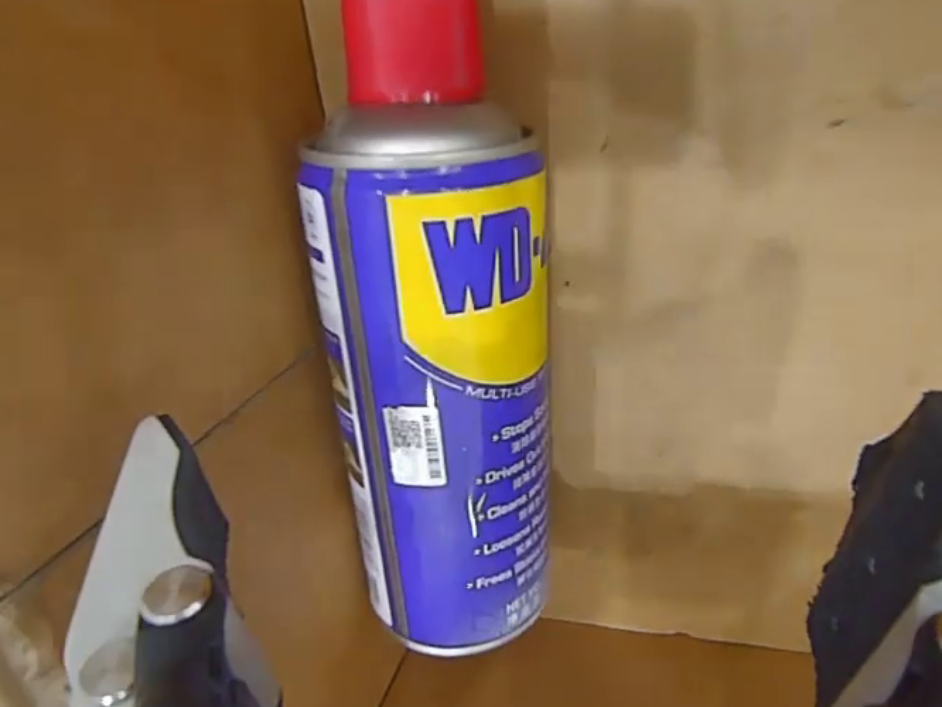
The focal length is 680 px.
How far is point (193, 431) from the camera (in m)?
0.160
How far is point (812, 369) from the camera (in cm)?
21.7
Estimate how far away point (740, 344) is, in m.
0.218
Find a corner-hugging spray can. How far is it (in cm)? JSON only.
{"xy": [422, 185], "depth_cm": 15.3}
